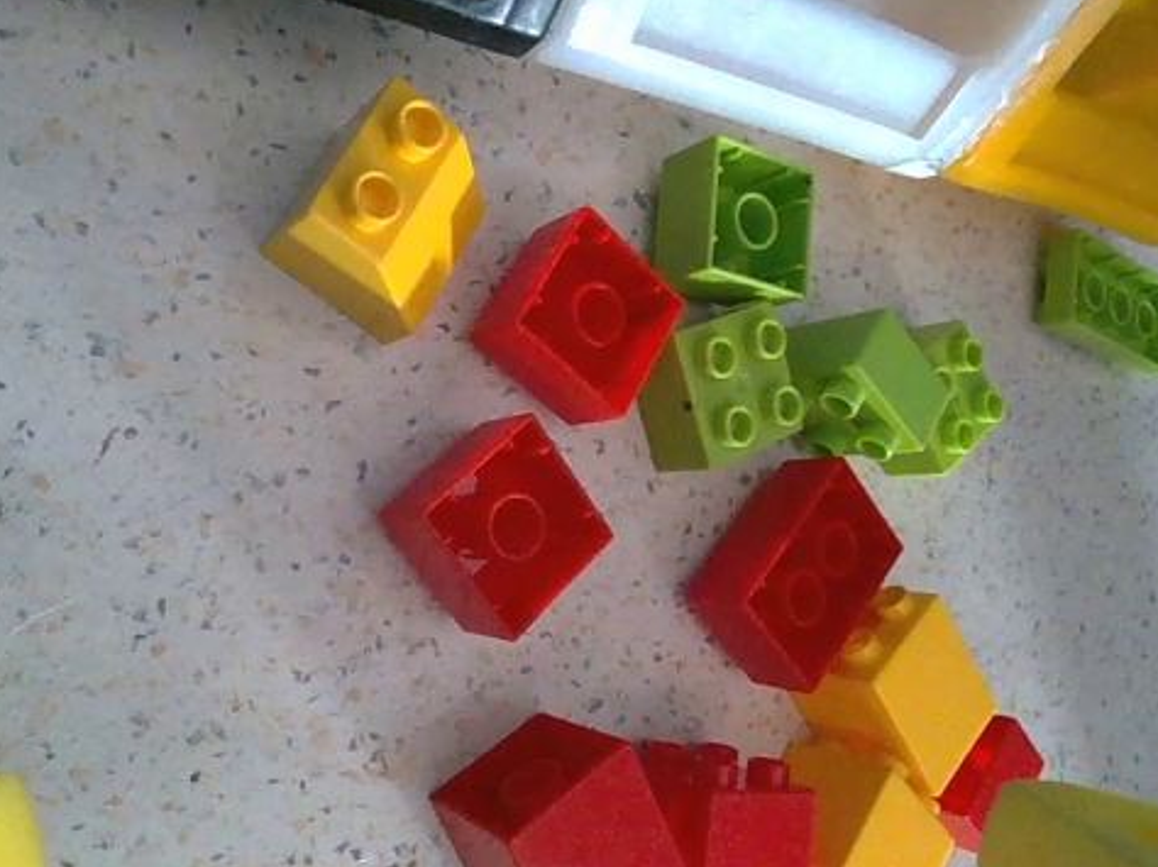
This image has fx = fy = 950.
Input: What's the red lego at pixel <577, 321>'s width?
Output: ~3.6cm
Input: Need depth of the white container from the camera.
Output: ~23.6cm
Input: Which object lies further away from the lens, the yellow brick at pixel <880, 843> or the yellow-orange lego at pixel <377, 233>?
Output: the yellow brick
